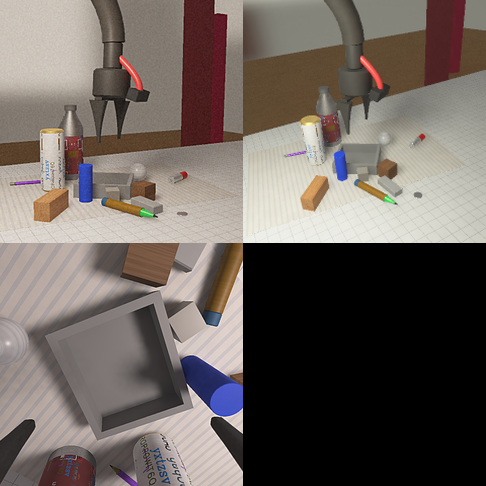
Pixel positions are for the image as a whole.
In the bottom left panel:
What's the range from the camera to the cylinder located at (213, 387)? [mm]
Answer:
Around 146 millimetres
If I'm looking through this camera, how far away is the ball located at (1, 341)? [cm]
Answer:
Around 15.5 centimetres
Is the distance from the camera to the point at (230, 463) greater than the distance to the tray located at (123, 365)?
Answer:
Yes
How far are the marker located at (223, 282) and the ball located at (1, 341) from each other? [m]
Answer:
Around 0.194 metres
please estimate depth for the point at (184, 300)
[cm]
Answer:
Around 19.3 centimetres
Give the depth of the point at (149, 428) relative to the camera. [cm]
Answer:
Around 23.7 centimetres
